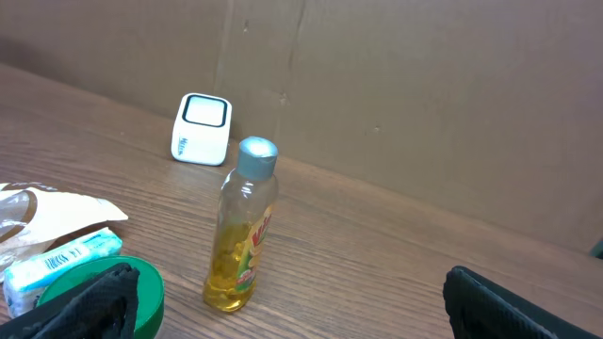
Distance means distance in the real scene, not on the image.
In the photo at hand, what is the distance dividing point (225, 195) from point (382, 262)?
0.264 metres

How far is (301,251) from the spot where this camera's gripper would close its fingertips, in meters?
0.304

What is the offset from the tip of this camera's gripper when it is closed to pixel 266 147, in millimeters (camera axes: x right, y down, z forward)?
(-25, -51, 144)

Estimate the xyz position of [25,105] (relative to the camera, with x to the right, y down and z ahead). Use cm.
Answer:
(-50.2, -11.4, 55.6)

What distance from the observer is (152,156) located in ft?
1.666

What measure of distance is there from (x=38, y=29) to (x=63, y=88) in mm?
145

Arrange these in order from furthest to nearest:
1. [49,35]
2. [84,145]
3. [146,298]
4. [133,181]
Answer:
[49,35] → [84,145] → [133,181] → [146,298]

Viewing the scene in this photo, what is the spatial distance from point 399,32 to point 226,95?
35.3 centimetres

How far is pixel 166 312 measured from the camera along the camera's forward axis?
0.892 feet

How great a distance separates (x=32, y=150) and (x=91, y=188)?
0.441 ft

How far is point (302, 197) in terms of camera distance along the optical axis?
20.25 inches

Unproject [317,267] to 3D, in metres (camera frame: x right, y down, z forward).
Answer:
(0.022, 0.121, 0.370)

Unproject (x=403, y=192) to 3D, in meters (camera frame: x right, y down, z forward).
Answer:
(0.216, 0.051, 0.628)

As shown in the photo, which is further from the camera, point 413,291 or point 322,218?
point 322,218

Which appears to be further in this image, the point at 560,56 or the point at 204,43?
the point at 204,43

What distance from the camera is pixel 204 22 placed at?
591mm

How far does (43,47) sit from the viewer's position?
694 mm

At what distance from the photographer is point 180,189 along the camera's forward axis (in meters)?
0.445

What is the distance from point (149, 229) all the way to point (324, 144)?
37.4 cm

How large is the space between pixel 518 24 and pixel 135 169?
25.34 inches

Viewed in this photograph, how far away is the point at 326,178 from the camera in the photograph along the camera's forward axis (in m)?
0.603

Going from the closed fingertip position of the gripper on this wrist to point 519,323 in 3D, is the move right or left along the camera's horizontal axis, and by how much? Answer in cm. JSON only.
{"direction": "right", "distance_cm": 4.7}

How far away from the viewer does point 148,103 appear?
685 mm

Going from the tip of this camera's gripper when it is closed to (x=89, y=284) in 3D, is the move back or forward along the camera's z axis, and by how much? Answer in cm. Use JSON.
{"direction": "back", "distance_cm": 2.0}

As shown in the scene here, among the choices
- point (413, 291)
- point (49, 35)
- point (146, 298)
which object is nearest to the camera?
point (146, 298)

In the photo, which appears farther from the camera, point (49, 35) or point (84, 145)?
point (49, 35)

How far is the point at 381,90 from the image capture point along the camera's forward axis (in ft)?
1.856
